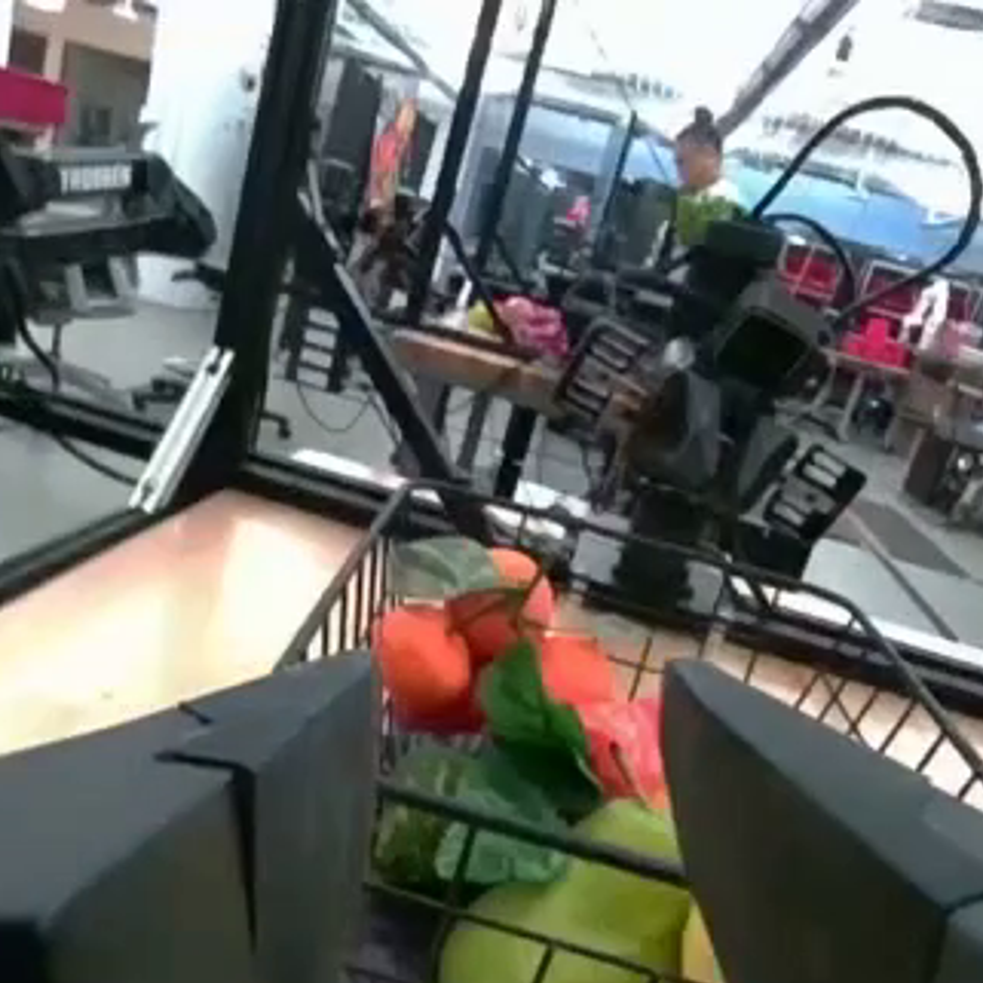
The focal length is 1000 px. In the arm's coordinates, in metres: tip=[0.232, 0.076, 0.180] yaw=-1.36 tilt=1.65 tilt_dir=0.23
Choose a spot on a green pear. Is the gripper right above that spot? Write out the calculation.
Green pear: pixel (558, 966)
Going straight down, the gripper lands: below the image
Offset right in the image ≈ 0.058 m
Offset up in the image ≈ 0.131 m
Image right, in the arm's axes = (cos(yaw), sin(yaw)) = (cos(-1.36), sin(-1.36)) = (0.209, -0.978)
Image up, in the arm's axes = (-sin(yaw), cos(yaw)) = (0.978, 0.209)
Move = offset right × image right + offset up × image up = 0.058 × (0.209, -0.978) + 0.131 × (0.978, 0.209) = (0.140, -0.029) m
Goal = tip + move = (0.232, 0.076) + (0.140, -0.029) = (0.372, 0.047) m
Length of the move = √(0.140² + (-0.029)²) = 0.143 m
Lined up (within 0.02 m)? 0.143 ≥ 0.02, so no
